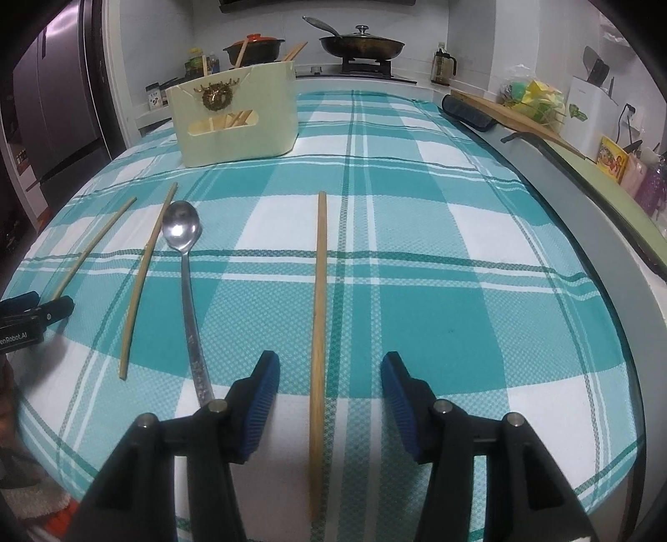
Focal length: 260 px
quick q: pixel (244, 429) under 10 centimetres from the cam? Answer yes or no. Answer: yes
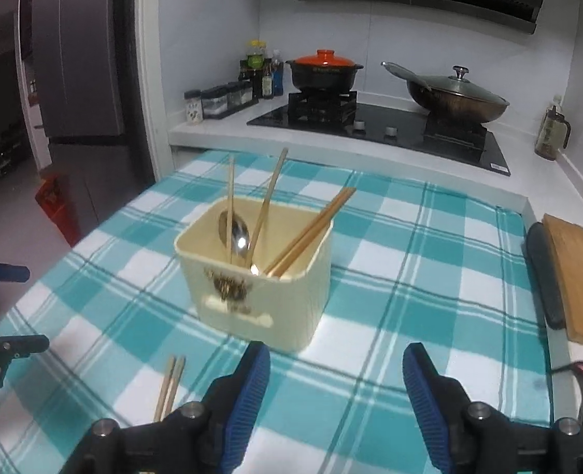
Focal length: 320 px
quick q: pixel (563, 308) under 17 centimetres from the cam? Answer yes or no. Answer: no
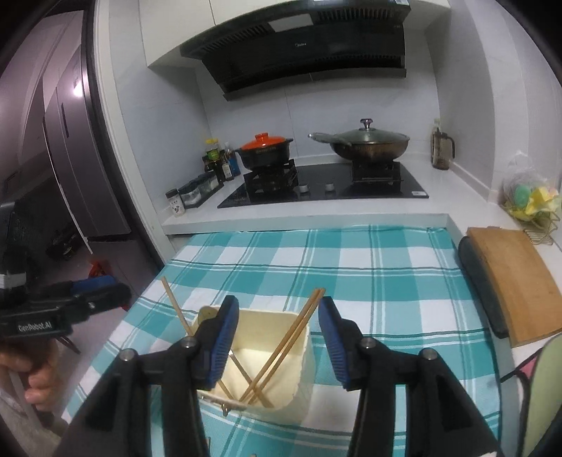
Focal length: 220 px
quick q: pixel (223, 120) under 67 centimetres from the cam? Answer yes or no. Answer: no
